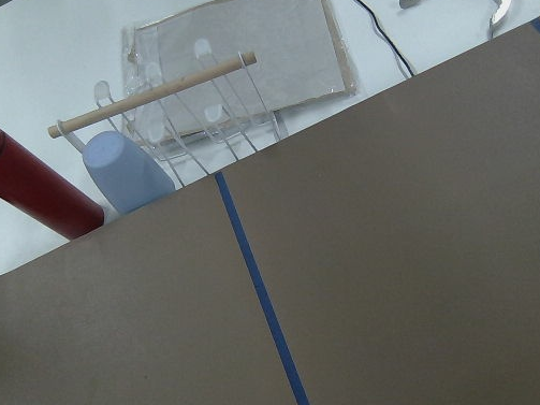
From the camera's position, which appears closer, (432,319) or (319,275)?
(432,319)

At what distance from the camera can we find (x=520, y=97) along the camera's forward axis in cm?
52.4

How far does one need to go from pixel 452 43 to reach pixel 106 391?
0.629m

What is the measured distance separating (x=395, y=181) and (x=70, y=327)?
385 mm

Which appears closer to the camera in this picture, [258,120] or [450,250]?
[450,250]

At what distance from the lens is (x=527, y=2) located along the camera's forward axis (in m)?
0.708

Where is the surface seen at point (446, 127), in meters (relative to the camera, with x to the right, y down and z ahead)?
(0.190, -0.081, 0.533)

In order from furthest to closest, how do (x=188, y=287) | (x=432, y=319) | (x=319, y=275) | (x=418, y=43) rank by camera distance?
(x=418, y=43) → (x=188, y=287) → (x=319, y=275) → (x=432, y=319)

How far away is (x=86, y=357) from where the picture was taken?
1.737ft

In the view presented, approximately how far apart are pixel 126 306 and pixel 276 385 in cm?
19.1

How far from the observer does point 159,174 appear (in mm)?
623

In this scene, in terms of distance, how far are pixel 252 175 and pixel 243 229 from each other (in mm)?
67

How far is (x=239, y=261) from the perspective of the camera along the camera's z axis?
0.531 metres

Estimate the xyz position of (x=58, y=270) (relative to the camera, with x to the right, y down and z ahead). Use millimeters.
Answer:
(-245, 79, 591)

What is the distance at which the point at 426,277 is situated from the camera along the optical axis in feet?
1.527

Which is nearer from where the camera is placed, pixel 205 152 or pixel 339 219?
pixel 339 219

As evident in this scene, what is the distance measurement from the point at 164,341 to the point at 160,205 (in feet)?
0.526

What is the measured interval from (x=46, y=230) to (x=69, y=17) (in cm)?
44.2

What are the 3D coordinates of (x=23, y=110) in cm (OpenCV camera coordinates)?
(-42.7, -15.9, 89.9)

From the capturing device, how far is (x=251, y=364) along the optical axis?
476mm

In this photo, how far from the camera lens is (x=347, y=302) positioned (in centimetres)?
47.7

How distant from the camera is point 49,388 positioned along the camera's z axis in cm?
52.5

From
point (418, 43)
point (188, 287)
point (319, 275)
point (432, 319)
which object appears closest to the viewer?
point (432, 319)
